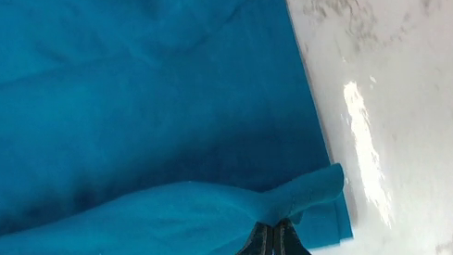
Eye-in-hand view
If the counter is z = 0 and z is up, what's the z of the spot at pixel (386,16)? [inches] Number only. 0.0
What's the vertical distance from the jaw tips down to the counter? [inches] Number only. 1.6
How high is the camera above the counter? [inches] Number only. 6.8
